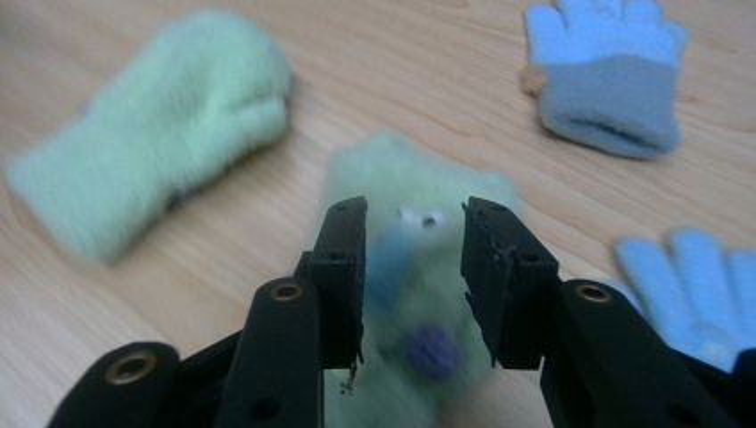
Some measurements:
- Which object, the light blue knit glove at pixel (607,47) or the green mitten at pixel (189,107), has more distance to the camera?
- The light blue knit glove.
